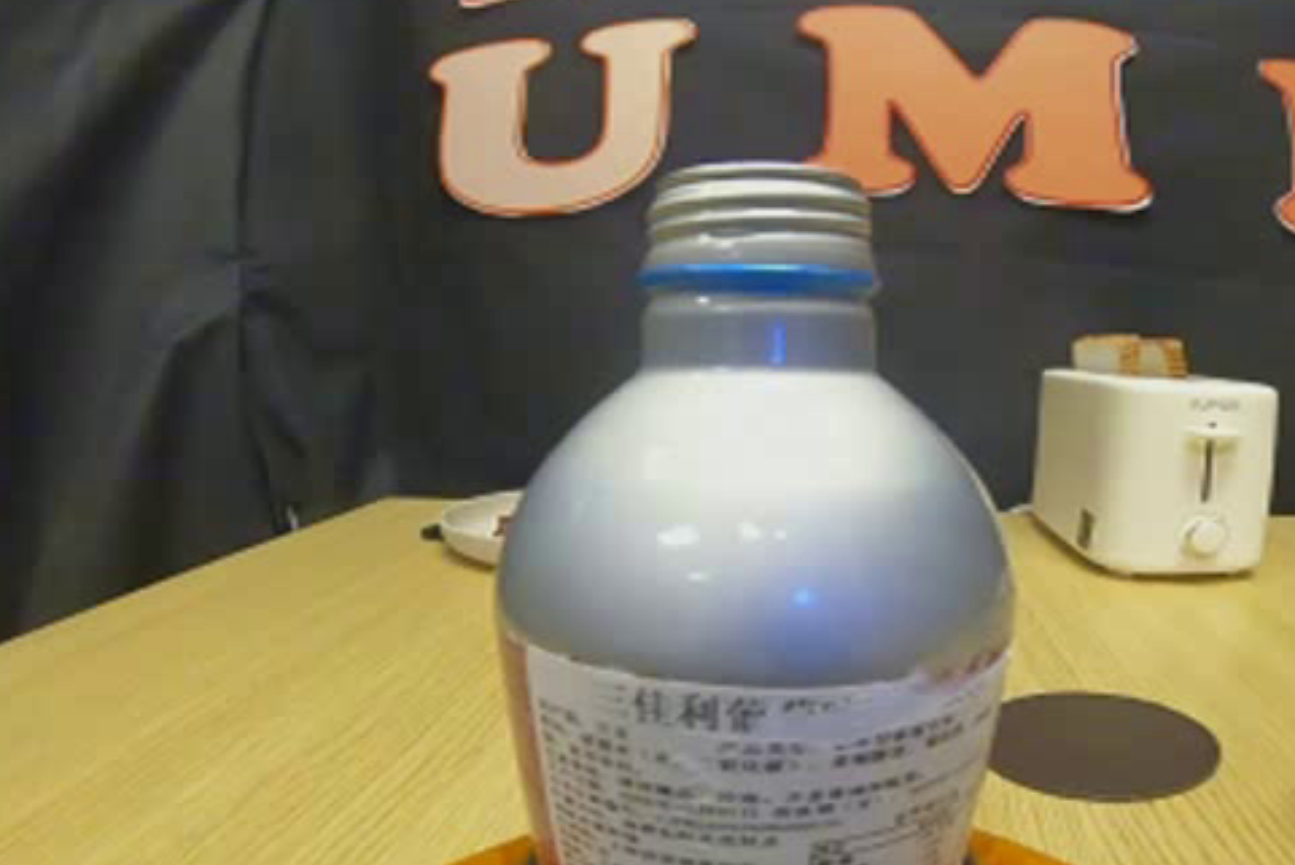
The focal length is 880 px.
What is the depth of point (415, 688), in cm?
39.2
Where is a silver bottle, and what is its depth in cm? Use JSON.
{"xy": [755, 572], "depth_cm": 9.1}
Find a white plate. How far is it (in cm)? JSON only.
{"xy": [467, 545], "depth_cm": 62.0}
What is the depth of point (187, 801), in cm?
26.4
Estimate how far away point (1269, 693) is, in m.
0.353
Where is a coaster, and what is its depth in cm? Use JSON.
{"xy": [1089, 747], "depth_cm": 32.1}
